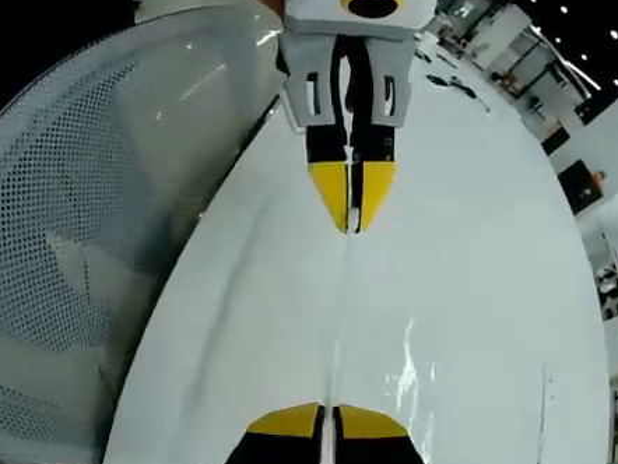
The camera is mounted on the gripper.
* **the spot at pixel column 449, row 41 distance from viewpoint:** 4.283 m
* **the spot at pixel column 143, row 249 distance from viewpoint:** 0.220 m
* **the spot at pixel column 269, row 215 distance from viewpoint:** 0.298 m
